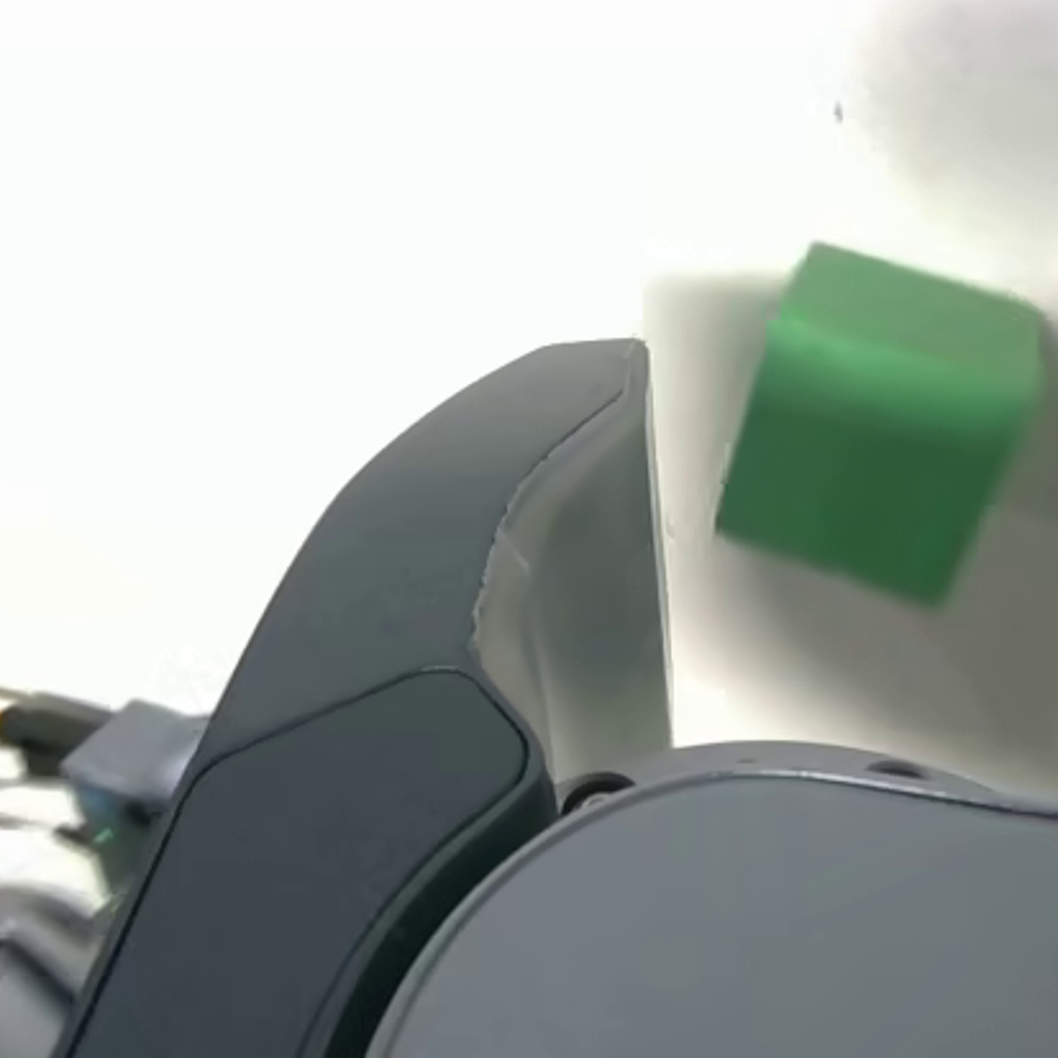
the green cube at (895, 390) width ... 3.9 cm
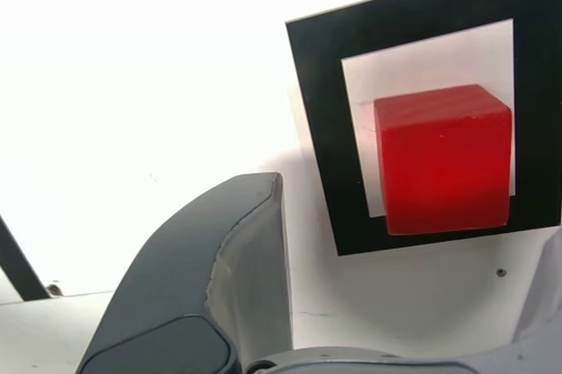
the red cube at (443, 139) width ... 4.0 cm
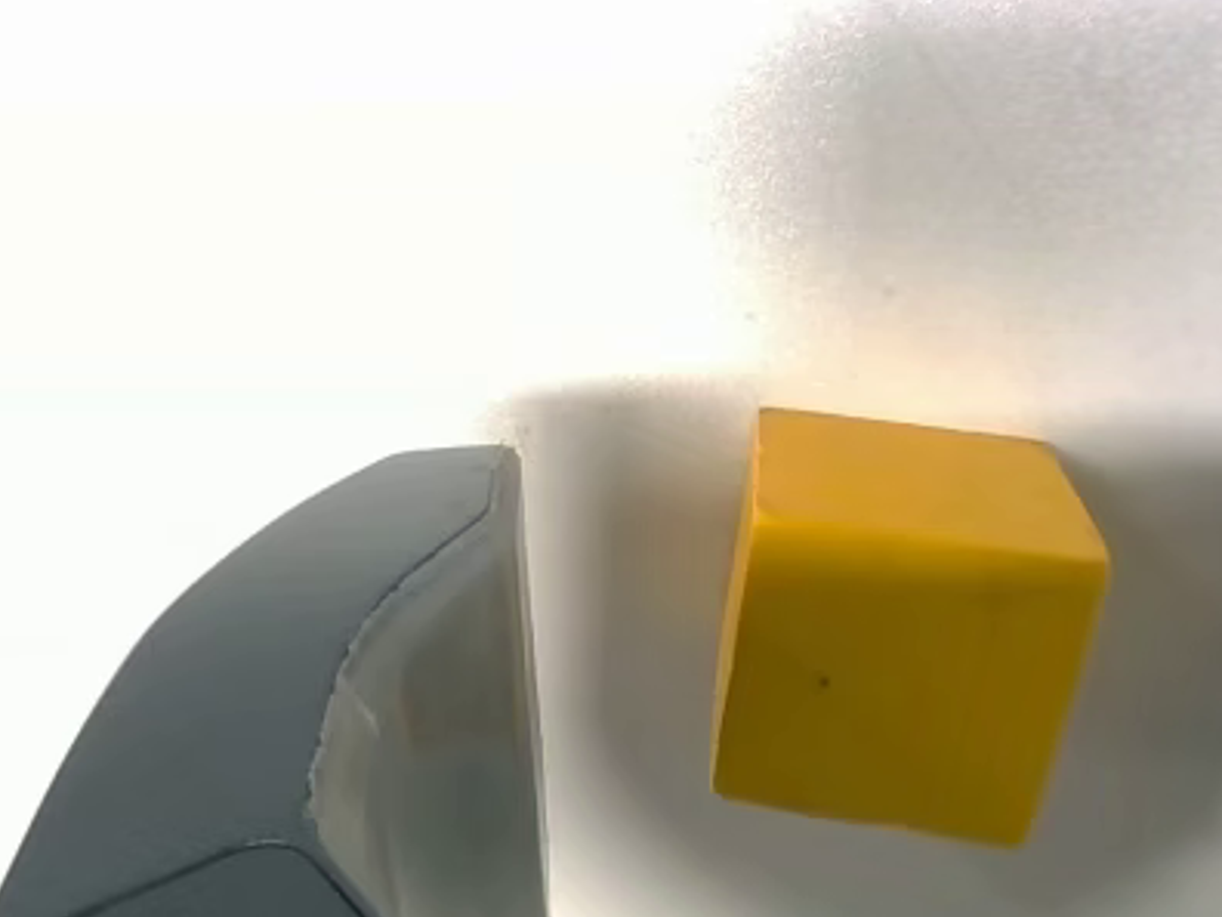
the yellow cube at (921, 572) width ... 4.1 cm
